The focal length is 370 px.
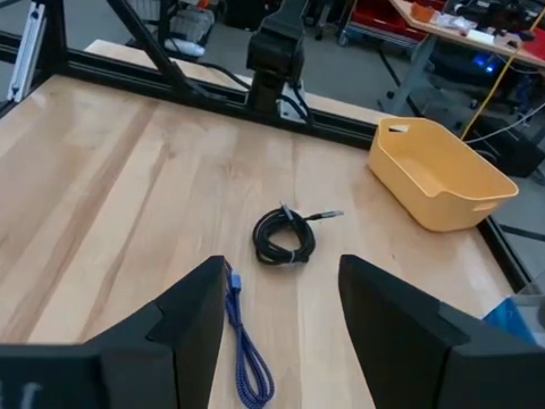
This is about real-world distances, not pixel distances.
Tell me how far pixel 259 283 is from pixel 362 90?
309.4 centimetres

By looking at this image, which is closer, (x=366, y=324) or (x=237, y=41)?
(x=366, y=324)

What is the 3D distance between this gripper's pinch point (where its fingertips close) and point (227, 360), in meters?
0.236

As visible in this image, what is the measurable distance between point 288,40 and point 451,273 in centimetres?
39.9

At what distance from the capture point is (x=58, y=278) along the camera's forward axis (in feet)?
1.050

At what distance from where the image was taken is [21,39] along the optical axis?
59.4 centimetres

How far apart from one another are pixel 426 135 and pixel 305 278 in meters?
0.376

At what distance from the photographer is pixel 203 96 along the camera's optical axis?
0.608m

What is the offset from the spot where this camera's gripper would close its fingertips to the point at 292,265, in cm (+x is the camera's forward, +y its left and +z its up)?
(30.5, -1.9, -5.0)

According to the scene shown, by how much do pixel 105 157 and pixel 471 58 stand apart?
10.867 ft

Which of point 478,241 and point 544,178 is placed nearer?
point 478,241

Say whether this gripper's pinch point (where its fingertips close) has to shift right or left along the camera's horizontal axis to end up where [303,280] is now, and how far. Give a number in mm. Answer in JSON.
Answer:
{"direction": "right", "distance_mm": 31}

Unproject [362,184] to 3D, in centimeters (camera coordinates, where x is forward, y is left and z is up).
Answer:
(58.0, -13.9, 3.1)

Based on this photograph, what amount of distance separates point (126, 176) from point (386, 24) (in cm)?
410.7

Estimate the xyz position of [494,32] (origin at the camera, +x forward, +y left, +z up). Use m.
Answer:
(2.356, -1.374, 1.069)

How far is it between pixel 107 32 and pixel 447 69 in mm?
2576

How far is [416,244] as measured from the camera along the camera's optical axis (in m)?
0.506

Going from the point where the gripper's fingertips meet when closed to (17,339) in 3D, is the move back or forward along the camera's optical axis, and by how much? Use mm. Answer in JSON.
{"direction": "forward", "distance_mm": 163}

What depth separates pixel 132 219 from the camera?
0.396m

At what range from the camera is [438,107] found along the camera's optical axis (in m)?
3.283

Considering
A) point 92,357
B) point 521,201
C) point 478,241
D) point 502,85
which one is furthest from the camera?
point 502,85

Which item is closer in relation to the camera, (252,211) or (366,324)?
(366,324)

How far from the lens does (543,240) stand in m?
2.178

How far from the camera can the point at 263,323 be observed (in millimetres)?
349

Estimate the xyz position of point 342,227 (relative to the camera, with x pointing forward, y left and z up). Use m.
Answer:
(0.488, -0.091, -0.031)

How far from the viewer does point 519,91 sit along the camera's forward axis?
367.4 centimetres

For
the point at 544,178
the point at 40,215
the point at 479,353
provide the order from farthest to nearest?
the point at 544,178, the point at 40,215, the point at 479,353
